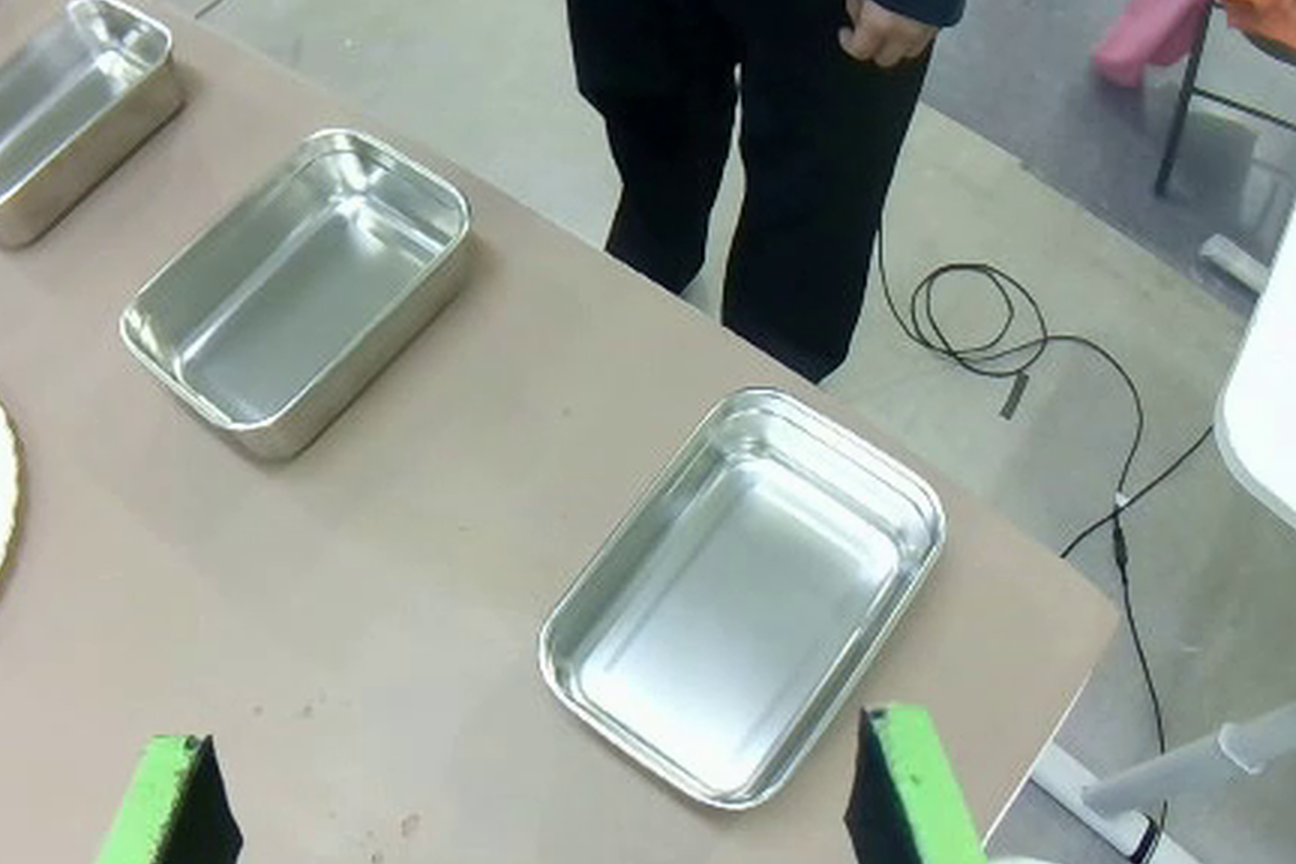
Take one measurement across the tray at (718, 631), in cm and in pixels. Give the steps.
Real size ≈ 18.3 cm
Edge pixels: (630, 752), (856, 441)
Apparent size = √((856 - 630)² + (752 - 441)²) = 384 px
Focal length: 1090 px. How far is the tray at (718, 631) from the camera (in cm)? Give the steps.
Depth = focal length × real size / apparent size = 1090 × 18.3 / 384 = 51.9 cm
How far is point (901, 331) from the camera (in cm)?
160.7
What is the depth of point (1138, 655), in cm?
136.3
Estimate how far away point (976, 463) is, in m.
1.509
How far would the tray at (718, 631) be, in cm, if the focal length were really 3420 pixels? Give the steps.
Depth = focal length × real size / apparent size = 3420 × 18.3 / 384 = 163.0 cm
